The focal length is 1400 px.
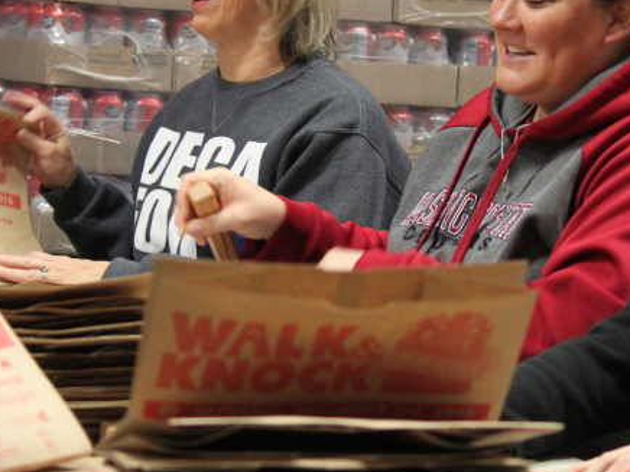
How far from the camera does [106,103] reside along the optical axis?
3.59m

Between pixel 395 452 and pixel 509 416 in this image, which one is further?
pixel 509 416

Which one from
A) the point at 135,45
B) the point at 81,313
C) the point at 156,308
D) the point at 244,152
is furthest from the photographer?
the point at 135,45

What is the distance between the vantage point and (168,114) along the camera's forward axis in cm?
299

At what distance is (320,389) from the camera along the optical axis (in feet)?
3.83

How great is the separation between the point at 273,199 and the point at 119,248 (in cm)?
91

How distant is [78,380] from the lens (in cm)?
160

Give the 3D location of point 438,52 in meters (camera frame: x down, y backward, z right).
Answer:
(-0.49, -3.72, 0.33)

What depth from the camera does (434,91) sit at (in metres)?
3.70

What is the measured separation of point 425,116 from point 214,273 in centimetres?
272

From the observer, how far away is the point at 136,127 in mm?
3608

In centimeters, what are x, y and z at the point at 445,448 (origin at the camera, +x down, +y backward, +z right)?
(17, -116, 11)

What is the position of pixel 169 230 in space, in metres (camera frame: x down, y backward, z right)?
(-0.01, -2.74, -0.28)

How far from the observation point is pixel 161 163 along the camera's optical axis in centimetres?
285

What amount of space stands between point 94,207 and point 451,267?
1915 mm

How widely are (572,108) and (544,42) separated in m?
0.14

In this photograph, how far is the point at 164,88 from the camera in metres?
3.64

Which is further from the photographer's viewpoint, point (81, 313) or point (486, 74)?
point (486, 74)

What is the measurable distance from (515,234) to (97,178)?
1.17 m

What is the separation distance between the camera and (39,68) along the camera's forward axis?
11.7 feet

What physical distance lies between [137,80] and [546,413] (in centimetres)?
208

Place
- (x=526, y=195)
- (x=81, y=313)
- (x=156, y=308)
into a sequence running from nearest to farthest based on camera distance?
(x=156, y=308) → (x=81, y=313) → (x=526, y=195)

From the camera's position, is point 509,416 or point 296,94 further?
point 296,94
